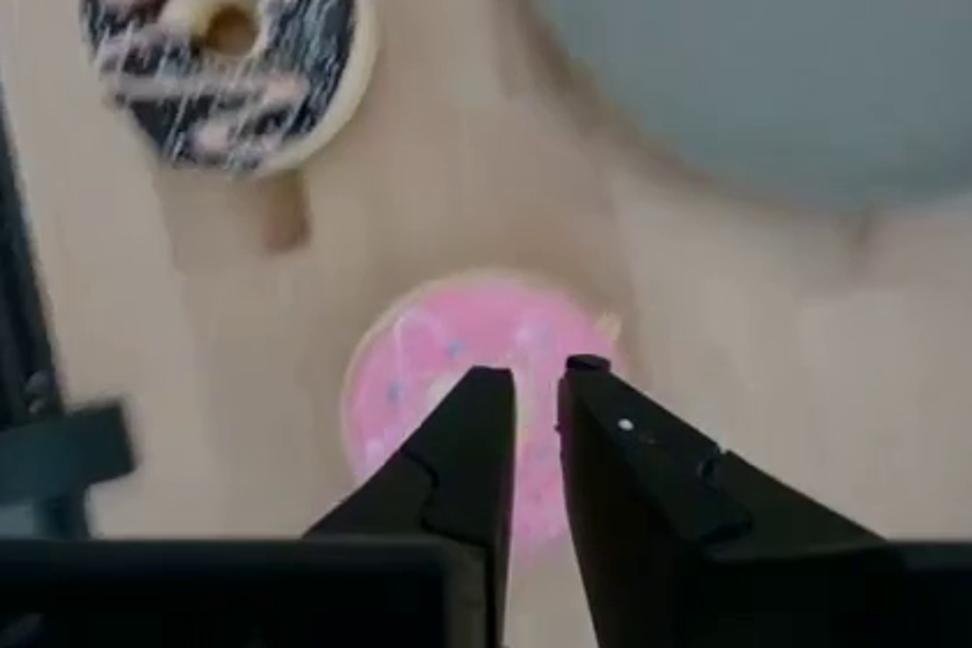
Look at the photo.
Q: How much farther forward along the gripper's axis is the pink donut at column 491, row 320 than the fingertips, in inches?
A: 3.7 inches
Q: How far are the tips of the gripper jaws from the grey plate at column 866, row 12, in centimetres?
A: 17.2 centimetres
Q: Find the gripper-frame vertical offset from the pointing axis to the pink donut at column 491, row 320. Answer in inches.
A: down 1.4 inches
